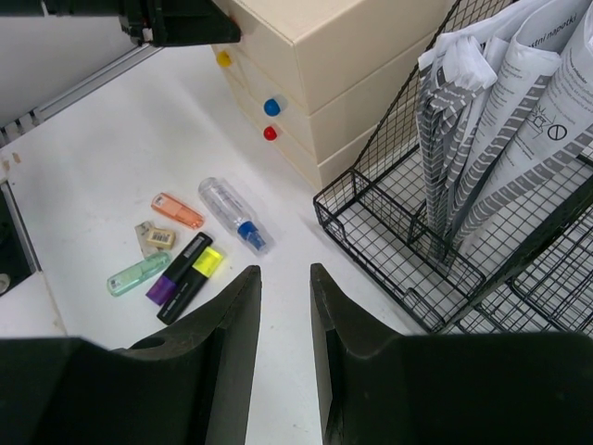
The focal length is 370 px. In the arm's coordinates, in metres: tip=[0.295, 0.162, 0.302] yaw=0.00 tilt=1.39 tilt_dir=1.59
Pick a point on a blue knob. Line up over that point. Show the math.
Blue knob: pixel (271, 107)
Going straight down, the gripper lands at: (328, 370)
Offset right in the image ≈ -0.041 m
Offset up in the image ≈ 0.255 m
Image right, in the arm's axes = (cos(yaw), sin(yaw)) = (cos(0.00), sin(0.00)) = (1.000, 0.000)
Image up, in the arm's axes = (-sin(yaw), cos(yaw)) = (0.000, 1.000)
Move = offset right × image right + offset up × image up = -0.041 × (1.000, 0.000) + 0.255 × (0.000, 1.000) = (-0.041, 0.255) m
New position = tip + move = (0.295, 0.162) + (-0.041, 0.255) = (0.254, 0.417) m
Length of the move = √((-0.041)² + 0.255²) = 0.258 m
Lined up already (within 0.02 m)? 0.258 ≥ 0.02, so no
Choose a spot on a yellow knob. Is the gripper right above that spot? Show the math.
Yellow knob: pixel (223, 58)
Going straight down, the gripper lands at: (328, 370)
Offset right in the image ≈ -0.102 m
Offset up in the image ≈ 0.339 m
Image right, in the arm's axes = (cos(yaw), sin(yaw)) = (cos(0.00), sin(0.00)) = (1.000, 0.000)
Image up, in the arm's axes = (-sin(yaw), cos(yaw)) = (0.000, 1.000)
Move = offset right × image right + offset up × image up = -0.102 × (1.000, 0.000) + 0.339 × (0.000, 1.000) = (-0.102, 0.339) m
New position = tip + move = (0.295, 0.162) + (-0.102, 0.339) = (0.193, 0.501) m
Length of the move = √((-0.102)² + 0.339²) = 0.354 m
Lined up (within 0.02 m)? 0.354 ≥ 0.02, so no
